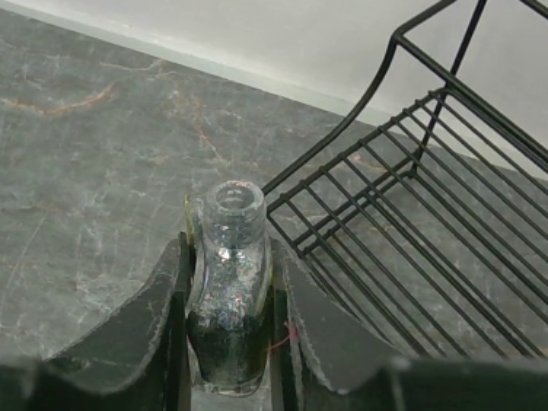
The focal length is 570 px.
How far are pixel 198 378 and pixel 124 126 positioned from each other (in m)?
0.503

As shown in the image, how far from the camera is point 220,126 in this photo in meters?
0.588

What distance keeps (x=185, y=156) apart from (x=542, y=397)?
550mm

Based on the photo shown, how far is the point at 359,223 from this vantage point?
535mm

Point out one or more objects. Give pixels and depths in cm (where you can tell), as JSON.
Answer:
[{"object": "wire basket", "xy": [537, 190]}, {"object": "uncapped bottle", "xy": [223, 314], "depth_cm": 11.1}]

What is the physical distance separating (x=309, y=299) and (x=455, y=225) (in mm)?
455

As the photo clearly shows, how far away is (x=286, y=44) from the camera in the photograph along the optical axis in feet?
1.912

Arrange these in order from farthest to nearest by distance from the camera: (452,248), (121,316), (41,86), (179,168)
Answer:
(41,86) → (179,168) → (452,248) → (121,316)

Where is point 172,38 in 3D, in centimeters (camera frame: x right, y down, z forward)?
(-11.5, -19.0, 63.4)

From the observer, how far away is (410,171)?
21.76 inches

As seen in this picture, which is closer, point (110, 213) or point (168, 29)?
point (110, 213)

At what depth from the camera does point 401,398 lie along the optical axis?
4.1cm

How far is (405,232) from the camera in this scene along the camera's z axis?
52.4 cm

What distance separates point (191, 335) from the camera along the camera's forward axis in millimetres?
115

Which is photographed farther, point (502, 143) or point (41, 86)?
point (41, 86)

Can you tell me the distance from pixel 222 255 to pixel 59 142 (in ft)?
1.691

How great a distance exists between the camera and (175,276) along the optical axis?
0.120 meters

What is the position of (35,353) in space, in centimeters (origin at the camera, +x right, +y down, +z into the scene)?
(-20.4, 12.6, 48.0)
